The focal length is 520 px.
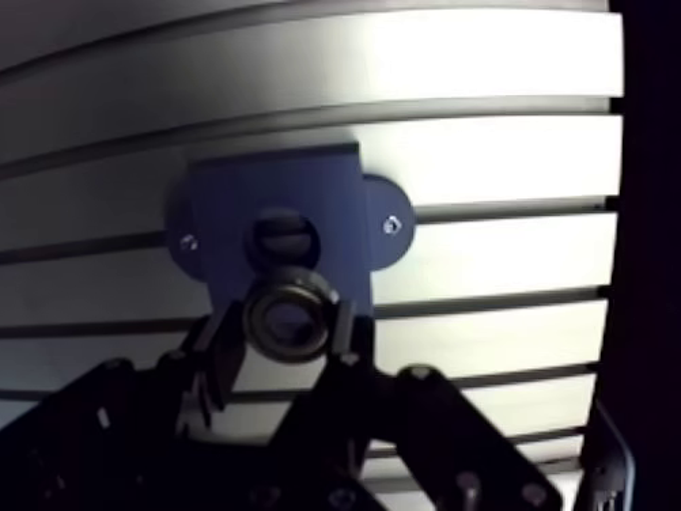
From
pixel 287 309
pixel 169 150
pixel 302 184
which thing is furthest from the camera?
pixel 169 150

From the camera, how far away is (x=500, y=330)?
0.265 m

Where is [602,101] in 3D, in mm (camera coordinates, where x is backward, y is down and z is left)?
(-223, -77, -126)

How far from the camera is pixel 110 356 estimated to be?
0.283 m

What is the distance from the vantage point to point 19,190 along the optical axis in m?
0.245

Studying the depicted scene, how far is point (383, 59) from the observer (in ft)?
0.705

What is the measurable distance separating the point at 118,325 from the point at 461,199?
0.658 feet

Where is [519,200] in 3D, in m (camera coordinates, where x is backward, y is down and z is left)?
(-0.237, -0.027, -0.085)

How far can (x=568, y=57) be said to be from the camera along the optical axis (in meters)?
0.209

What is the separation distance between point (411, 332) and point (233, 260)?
0.329 ft

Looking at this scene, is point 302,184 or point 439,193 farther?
point 439,193

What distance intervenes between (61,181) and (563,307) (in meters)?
0.273

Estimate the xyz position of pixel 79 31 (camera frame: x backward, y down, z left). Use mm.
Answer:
(-213, -108, 128)

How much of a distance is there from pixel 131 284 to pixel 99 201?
0.048 m

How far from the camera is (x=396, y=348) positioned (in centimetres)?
27.1

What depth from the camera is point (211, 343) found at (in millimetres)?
147

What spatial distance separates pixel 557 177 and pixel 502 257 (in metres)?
0.048

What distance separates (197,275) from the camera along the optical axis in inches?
9.73

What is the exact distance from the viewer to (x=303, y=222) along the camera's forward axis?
0.241 metres

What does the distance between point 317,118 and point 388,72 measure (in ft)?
0.125

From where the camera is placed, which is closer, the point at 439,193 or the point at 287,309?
the point at 287,309

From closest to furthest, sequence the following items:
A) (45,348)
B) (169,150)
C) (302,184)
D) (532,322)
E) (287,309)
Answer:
1. (287,309)
2. (302,184)
3. (169,150)
4. (532,322)
5. (45,348)
